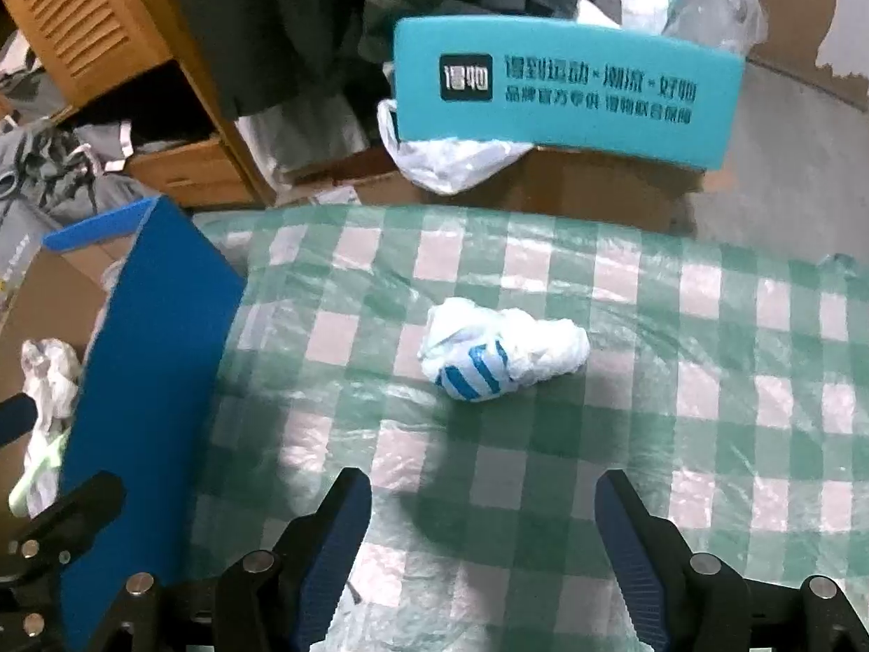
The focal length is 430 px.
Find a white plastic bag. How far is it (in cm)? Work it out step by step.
Location: (480, 354)
Endpoints: (422, 341), (573, 371)
Size in pixels = sqrt((573 - 422)^2 + (371 - 341)^2) = 154 px
Real size ≈ 8.5 cm
Distance from the camera = focal length * real size / size in pixels = 430 * 8.5 / 154 = 23.7 cm
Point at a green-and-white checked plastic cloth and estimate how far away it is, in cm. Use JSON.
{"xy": [776, 407], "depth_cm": 24.1}
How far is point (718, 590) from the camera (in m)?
0.07
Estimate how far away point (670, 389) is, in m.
0.25
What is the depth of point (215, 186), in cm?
72.5
